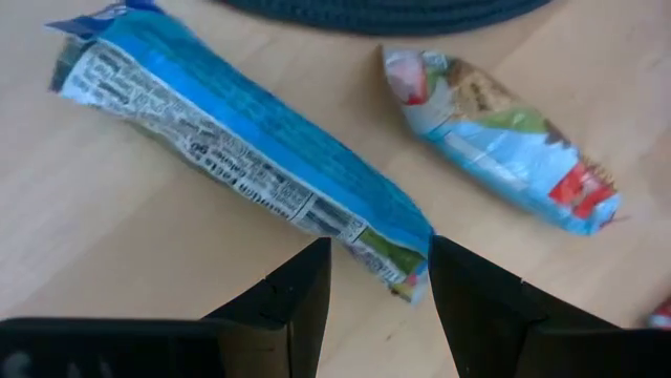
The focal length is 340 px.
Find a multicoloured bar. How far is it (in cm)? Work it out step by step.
Location: (498, 142)
Edge pixels: (468, 172), (522, 101)
Apparent size = √((522 - 468)² + (172 - 101)²) = 89 px
Real size ≈ 3.1 cm
Depth = focal length × real size / apparent size = 340 × 3.1 / 89 = 11.8 cm
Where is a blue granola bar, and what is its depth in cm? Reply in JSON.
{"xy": [241, 147], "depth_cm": 8.6}
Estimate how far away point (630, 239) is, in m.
0.191
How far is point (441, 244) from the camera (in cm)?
9.7
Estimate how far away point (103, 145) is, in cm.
9.8
